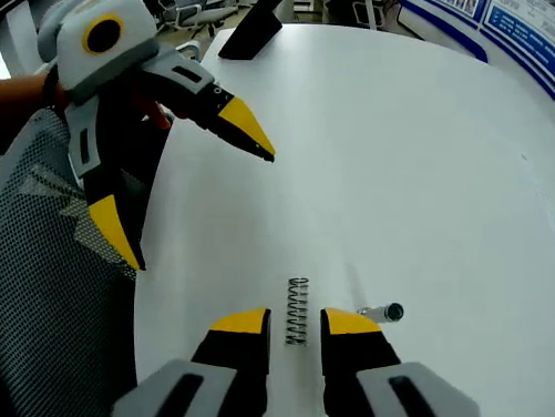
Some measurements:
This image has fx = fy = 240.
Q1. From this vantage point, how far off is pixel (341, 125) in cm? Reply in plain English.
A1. I'd say 26.1 centimetres.

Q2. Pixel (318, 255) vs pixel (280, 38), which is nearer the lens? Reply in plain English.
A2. pixel (318, 255)

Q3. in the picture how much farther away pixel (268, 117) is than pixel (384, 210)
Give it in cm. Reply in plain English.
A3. by 6.6 centimetres

